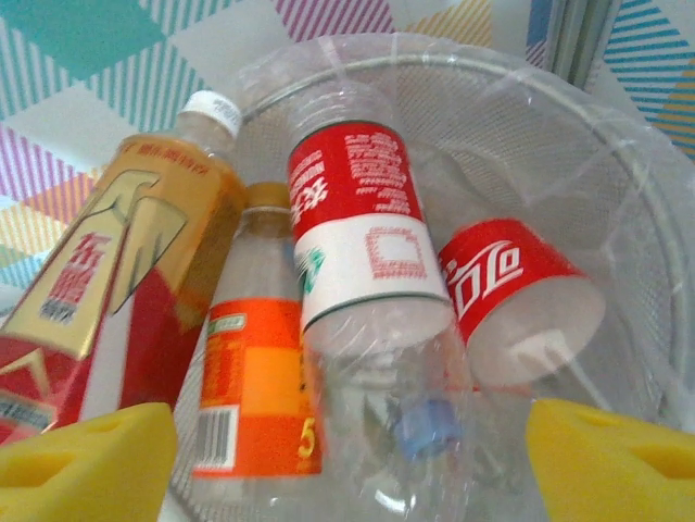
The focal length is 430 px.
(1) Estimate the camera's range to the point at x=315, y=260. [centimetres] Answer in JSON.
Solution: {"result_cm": 17.1}
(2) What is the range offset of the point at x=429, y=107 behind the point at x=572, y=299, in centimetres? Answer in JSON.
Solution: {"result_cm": 8.2}
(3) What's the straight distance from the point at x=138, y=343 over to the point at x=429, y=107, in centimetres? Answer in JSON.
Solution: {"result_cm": 19.7}
